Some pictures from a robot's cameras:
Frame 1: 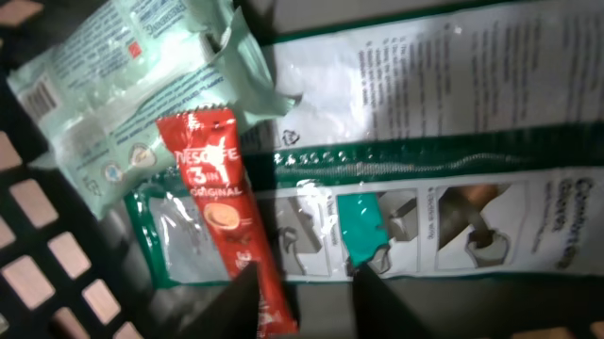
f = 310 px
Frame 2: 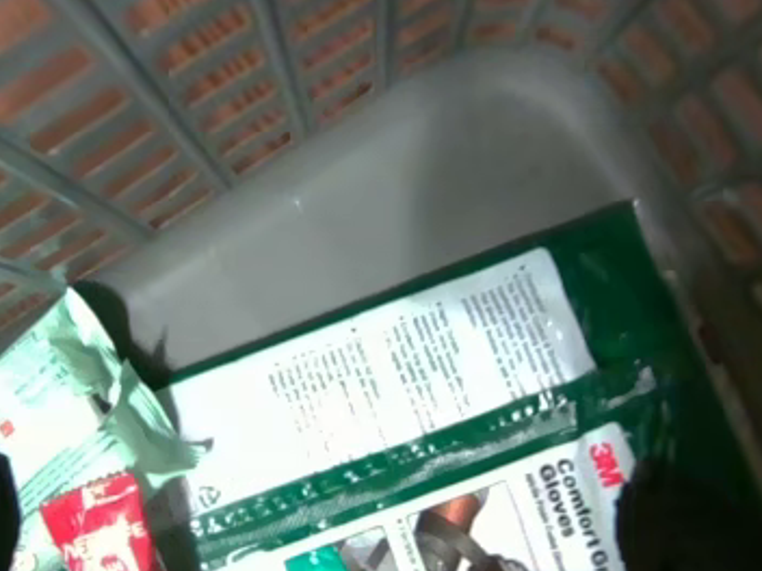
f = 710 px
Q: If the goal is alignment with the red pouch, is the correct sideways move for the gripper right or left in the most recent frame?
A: left
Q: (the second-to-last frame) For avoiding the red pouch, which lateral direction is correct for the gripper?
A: right
